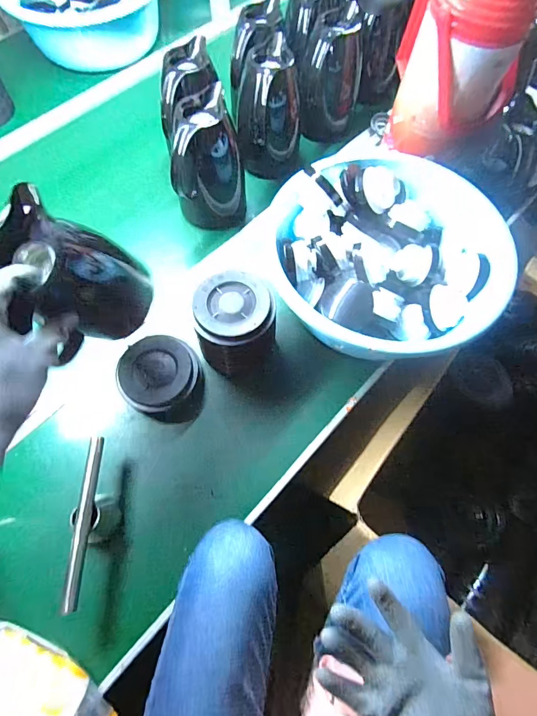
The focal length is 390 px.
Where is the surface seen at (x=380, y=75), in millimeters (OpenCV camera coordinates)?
(253, -639, 874)

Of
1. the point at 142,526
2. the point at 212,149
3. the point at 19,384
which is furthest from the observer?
the point at 212,149

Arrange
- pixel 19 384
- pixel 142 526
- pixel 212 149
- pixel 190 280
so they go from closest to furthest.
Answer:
pixel 19 384, pixel 142 526, pixel 212 149, pixel 190 280

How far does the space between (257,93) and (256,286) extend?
353mm

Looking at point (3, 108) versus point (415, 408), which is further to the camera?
point (3, 108)

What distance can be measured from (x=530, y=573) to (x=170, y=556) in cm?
67.1

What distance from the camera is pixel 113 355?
62.0cm

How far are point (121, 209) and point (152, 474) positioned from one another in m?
0.52

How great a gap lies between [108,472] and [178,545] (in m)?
0.14

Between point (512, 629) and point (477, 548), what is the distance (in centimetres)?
14.1

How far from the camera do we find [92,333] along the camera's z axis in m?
0.47

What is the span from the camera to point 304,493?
2.173 ft

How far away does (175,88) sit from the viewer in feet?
2.13

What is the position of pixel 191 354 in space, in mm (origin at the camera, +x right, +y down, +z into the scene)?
(-119, -5, 595)

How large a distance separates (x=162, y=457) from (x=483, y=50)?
2.497 ft

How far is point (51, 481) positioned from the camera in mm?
568

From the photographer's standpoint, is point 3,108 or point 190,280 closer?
point 190,280

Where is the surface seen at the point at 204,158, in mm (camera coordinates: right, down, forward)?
(-105, -329, 636)

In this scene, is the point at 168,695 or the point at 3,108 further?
the point at 3,108

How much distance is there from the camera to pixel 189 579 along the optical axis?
0.43 meters

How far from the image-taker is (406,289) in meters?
0.63

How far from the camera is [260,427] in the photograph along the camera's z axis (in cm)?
61.4

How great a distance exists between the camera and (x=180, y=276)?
2.342 ft
